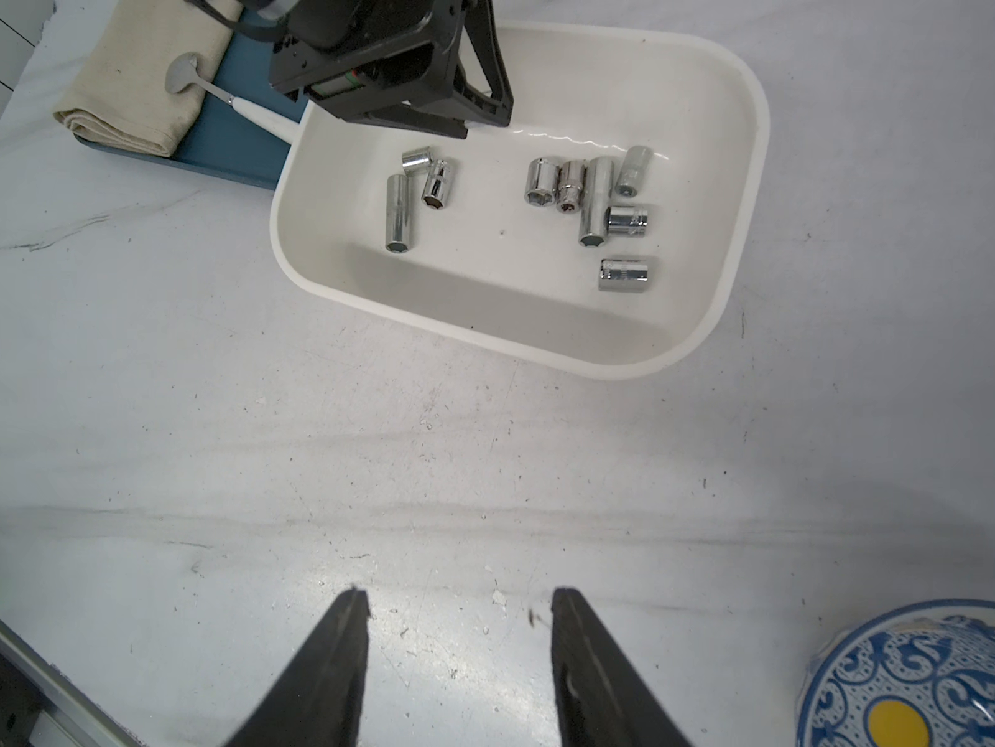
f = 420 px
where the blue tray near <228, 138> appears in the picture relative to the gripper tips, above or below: Above.
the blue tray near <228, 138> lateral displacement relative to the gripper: 20.2 centimetres to the left.
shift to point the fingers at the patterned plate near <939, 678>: 20.9 centimetres to the right, 10.5 centimetres down.
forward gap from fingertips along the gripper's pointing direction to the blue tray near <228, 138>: 33.8 centimetres.
